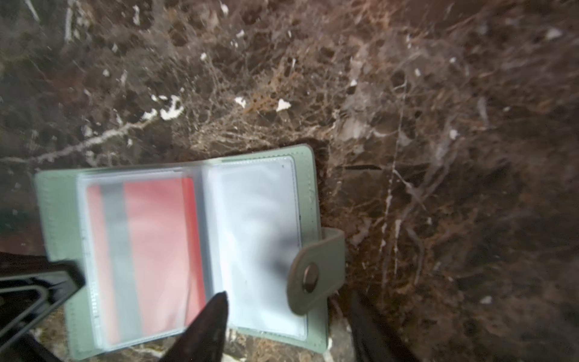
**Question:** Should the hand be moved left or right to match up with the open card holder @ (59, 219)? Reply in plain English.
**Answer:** To line up with the open card holder @ (59, 219), the gripper must shift left.

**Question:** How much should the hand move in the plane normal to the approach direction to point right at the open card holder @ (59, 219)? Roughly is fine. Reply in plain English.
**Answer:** The alignment correction needed for the open card holder @ (59, 219) in the gripper frame is 12 centimetres to the left and 2 centimetres up.

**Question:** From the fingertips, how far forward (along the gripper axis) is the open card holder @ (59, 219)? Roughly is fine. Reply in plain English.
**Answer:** The approach depth from the fingertips to the open card holder @ (59, 219) is about 3 centimetres.

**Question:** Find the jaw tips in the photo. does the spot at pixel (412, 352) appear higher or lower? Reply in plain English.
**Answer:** In the photo, the spot at pixel (412, 352) appears lower than the jaw tips.

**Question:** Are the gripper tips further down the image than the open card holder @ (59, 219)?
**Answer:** Yes.

